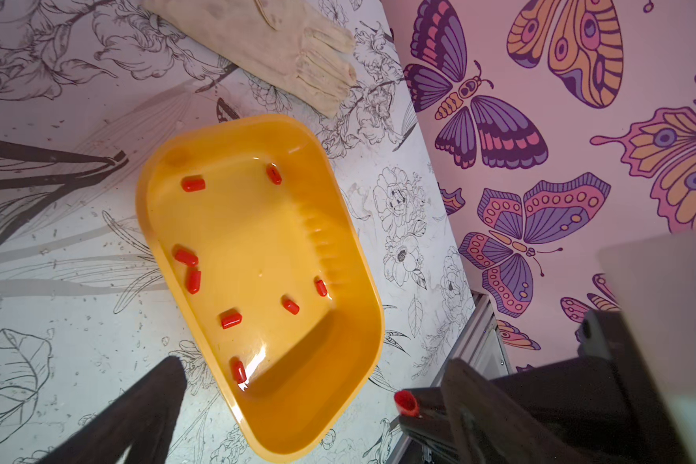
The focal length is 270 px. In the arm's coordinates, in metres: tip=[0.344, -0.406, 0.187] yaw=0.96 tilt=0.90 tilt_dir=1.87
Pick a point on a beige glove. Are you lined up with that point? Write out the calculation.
Beige glove: pixel (261, 27)
Going straight down, the gripper lands at: (193, 318)
Error right in the image ≈ 0.044 m
Error up in the image ≈ 0.293 m
Image right, in the arm's axes = (cos(yaw), sin(yaw)) = (cos(0.96), sin(0.96)) = (0.574, 0.819)
Image up, in the arm's axes = (-sin(yaw), cos(yaw)) = (-0.819, 0.574)
Move = error right · image right + error up · image up = 0.044 · (0.574, 0.819) + 0.293 · (-0.819, 0.574) = (-0.215, 0.204) m
New position = tip + move = (0.344, -0.406) + (-0.215, 0.204) = (0.129, -0.202) m
Length of the move = √((-0.215)² + 0.204²) = 0.296 m
Lined up (within 0.02 m)? 0.296 ≥ 0.02, so no
